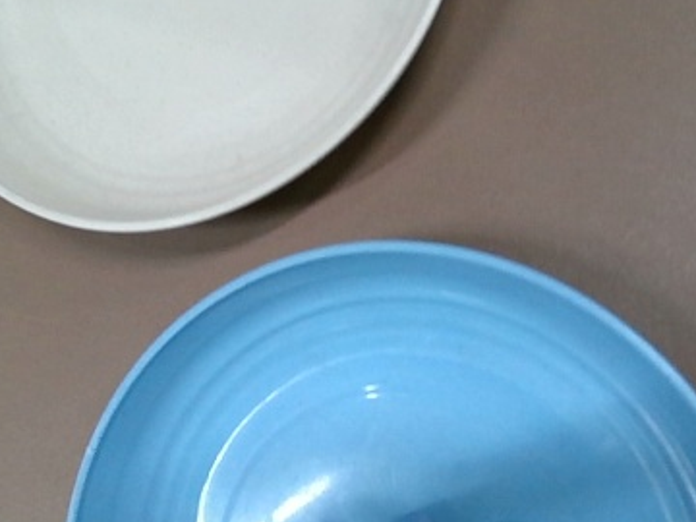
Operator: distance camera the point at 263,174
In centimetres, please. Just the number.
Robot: 22.6
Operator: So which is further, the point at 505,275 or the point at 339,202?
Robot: point at 339,202
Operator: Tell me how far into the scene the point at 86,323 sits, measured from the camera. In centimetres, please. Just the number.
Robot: 25.7
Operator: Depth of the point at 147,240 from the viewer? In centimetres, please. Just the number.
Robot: 25.4
